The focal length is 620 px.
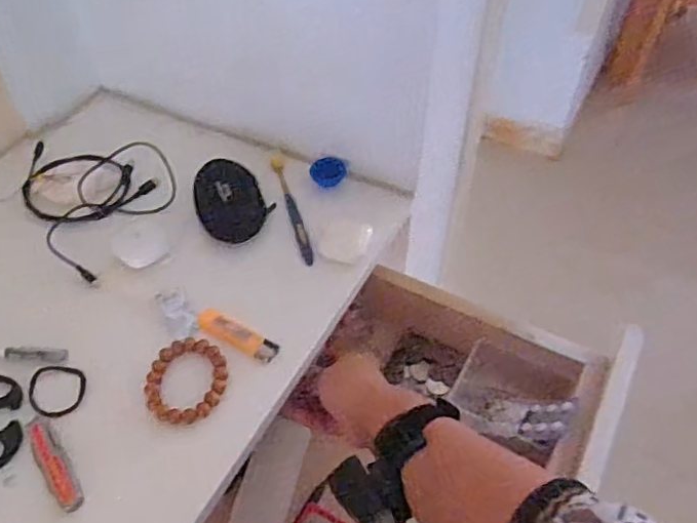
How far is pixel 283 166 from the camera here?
73.8 centimetres

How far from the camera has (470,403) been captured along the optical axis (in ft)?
2.221

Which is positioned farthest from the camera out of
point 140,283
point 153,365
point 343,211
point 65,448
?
point 343,211

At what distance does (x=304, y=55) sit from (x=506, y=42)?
5.819 ft

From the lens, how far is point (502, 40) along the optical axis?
7.580ft

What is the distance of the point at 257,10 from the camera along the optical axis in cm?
72.6

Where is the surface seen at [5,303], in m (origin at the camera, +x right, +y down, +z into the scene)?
(-0.342, 0.042, 0.589)

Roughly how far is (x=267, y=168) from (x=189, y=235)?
0.458 feet

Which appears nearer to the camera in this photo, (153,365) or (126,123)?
(153,365)

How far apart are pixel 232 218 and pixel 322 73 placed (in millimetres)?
209

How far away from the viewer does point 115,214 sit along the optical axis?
671 mm

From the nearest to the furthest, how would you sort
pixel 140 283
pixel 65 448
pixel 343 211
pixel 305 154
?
1. pixel 65 448
2. pixel 140 283
3. pixel 343 211
4. pixel 305 154

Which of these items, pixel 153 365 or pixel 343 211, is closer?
pixel 153 365

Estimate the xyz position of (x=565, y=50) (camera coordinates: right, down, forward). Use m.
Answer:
(0.711, -0.705, 2.150)

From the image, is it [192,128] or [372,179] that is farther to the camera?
[192,128]

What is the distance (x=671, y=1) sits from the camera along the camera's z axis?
8.053ft

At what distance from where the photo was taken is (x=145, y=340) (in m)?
0.568

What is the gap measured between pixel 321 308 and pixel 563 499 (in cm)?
28.6

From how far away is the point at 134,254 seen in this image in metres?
0.628

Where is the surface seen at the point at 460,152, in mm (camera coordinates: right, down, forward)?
(141, -141, 818)

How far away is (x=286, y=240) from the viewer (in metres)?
0.650

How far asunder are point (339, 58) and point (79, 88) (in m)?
0.343

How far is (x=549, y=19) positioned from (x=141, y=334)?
198.2 centimetres
